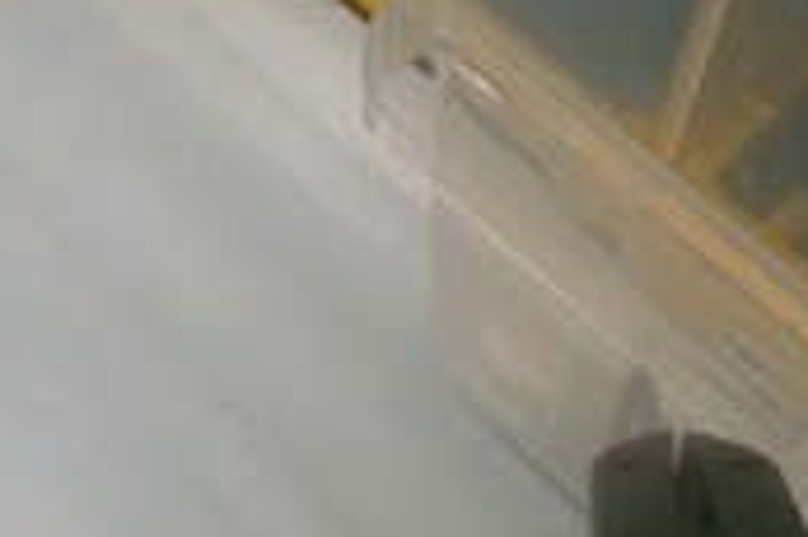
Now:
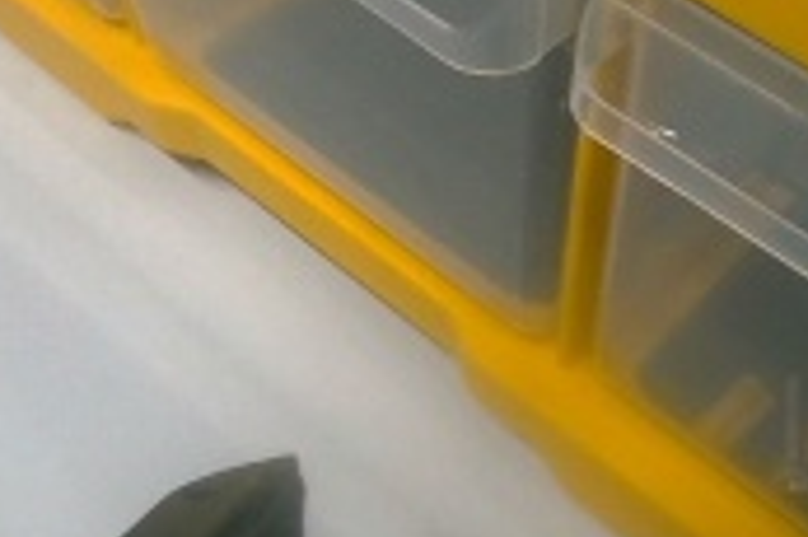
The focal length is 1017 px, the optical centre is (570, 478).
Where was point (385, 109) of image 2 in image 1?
out of view
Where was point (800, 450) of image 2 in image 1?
out of view
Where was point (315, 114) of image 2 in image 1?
out of view
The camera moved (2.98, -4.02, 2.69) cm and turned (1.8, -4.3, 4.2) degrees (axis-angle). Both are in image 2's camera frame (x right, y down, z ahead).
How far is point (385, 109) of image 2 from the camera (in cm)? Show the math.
In image 1: out of view, so can't triangulate
Estimated depth ≈ 16.3 cm
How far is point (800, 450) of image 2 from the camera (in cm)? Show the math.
In image 1: out of view, so can't triangulate
Estimated depth ≈ 15.6 cm
